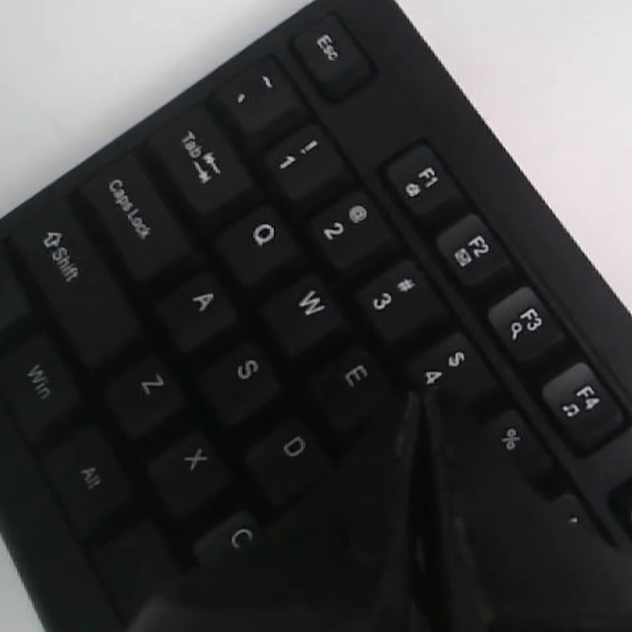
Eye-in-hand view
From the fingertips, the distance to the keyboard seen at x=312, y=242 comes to 5.5 cm.
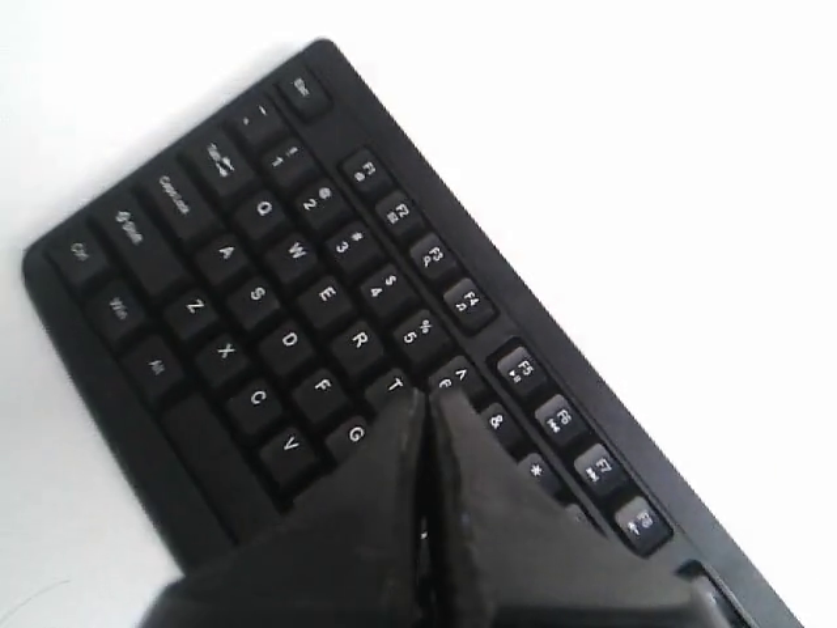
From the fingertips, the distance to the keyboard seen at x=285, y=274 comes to 11.6 cm.
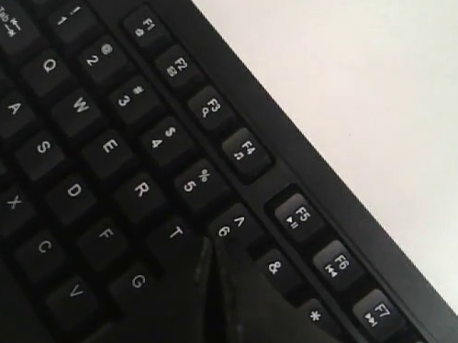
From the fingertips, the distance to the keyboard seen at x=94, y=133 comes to 7.3 cm.
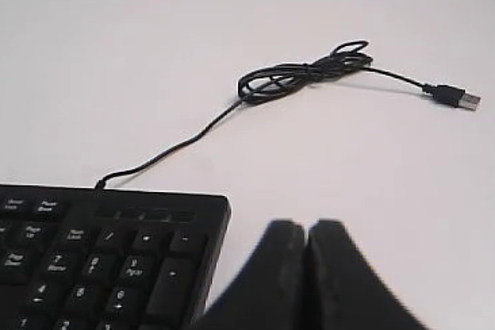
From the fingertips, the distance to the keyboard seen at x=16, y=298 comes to 24.1 cm.
